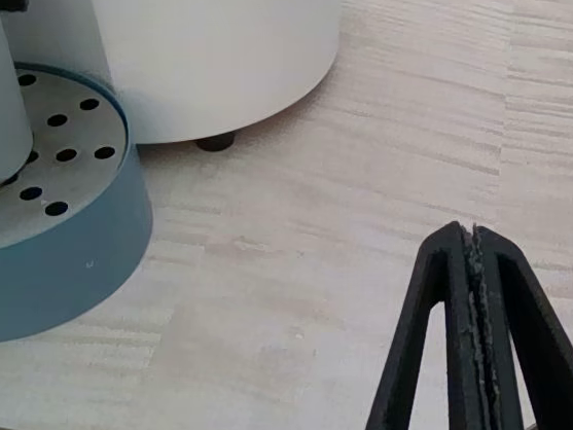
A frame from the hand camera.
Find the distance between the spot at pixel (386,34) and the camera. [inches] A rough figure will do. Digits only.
17
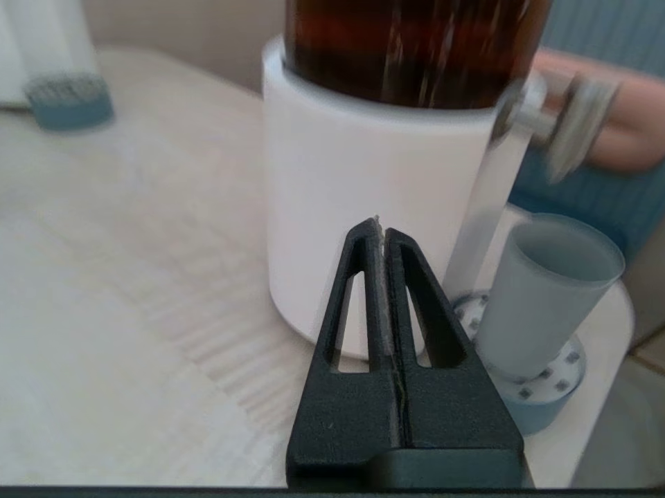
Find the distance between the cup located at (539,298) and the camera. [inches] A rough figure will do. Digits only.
12
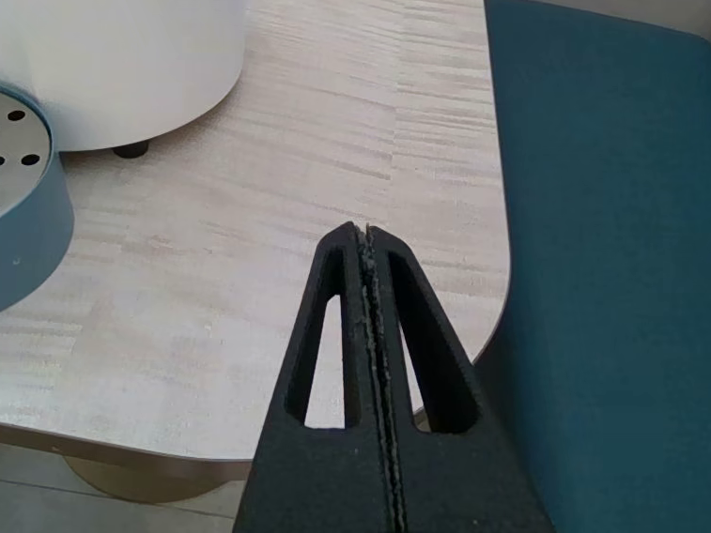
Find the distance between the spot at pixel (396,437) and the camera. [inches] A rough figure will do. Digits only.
3
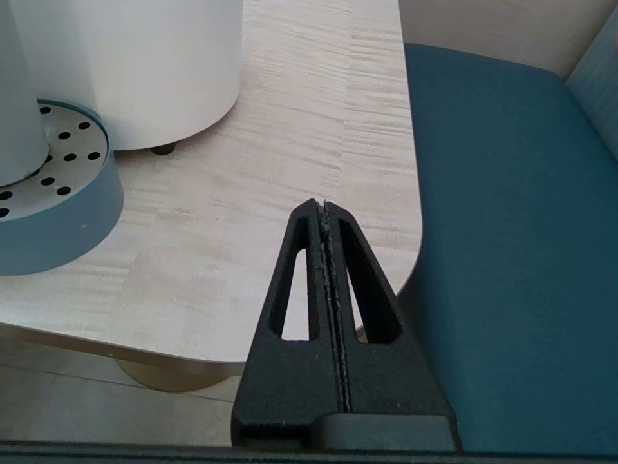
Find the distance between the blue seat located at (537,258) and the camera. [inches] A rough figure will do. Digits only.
27
